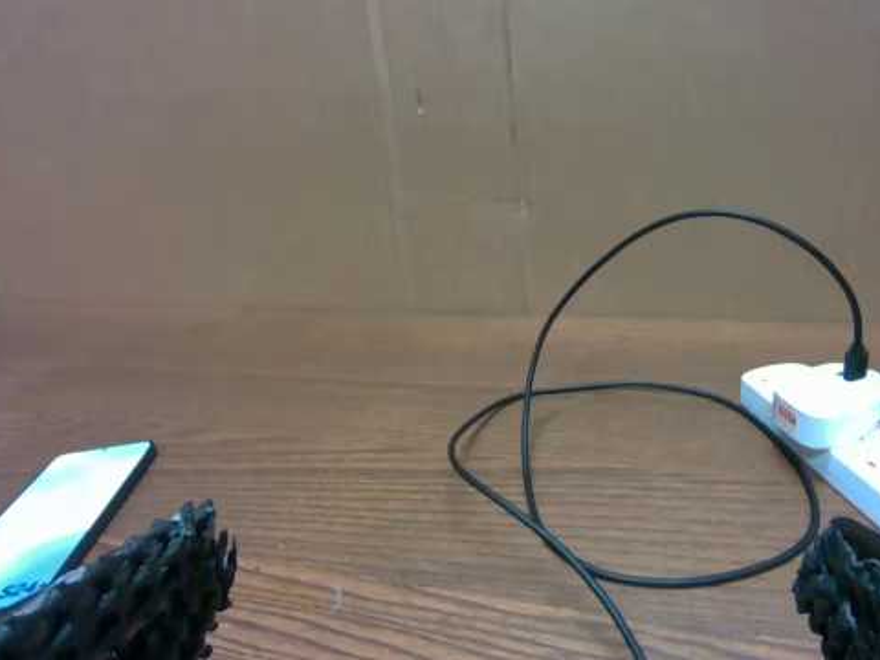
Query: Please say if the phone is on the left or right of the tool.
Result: left
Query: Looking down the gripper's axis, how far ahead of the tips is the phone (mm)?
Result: 214
